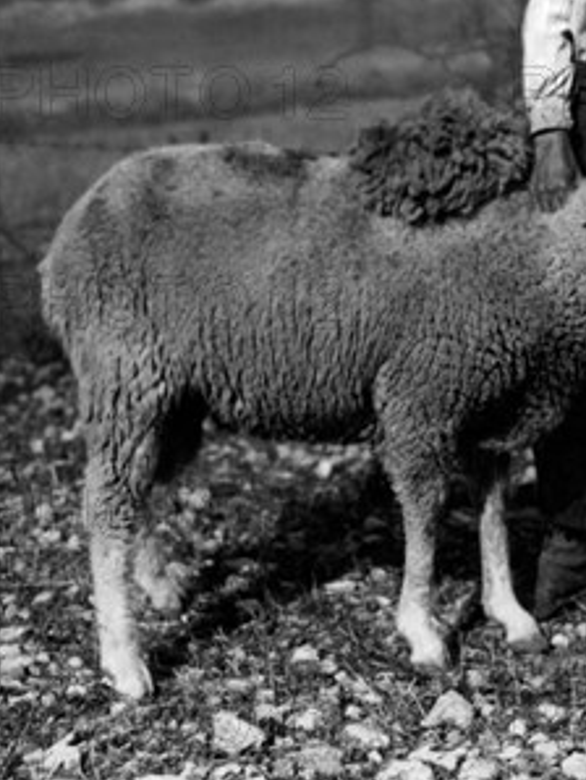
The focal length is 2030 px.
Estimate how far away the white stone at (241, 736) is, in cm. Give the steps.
Endpoints: (211, 733), (265, 733)
Physical span ≈ 13.1 cm
Span in the image = 265 - 211 = 54 px
Distance = focal length * physical span / span in the image = 2030 * 13.1 / 54 = 492.5 cm
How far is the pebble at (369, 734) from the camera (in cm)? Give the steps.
Endpoints: (344, 726), (390, 746)
Physical span ≈ 12.4 cm
Span in the image = sqrt((390 - 344)^2 + (746 - 726)^2) = 50 px
Distance = focal length * physical span / span in the image = 2030 * 12.4 / 50 = 503.4 cm
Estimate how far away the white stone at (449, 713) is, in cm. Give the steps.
Endpoints: (425, 716), (475, 716)
Physical span ≈ 12.5 cm
Span in the image = 475 - 425 = 50 px
Distance = focal length * physical span / span in the image = 2030 * 12.5 / 50 = 507.5 cm
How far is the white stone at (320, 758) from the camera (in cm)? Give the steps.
Endpoints: (297, 760), (342, 760)
Physical span ≈ 10.7 cm
Span in the image = 342 - 297 = 45 px
Distance = focal length * physical span / span in the image = 2030 * 10.7 / 45 = 482.7 cm
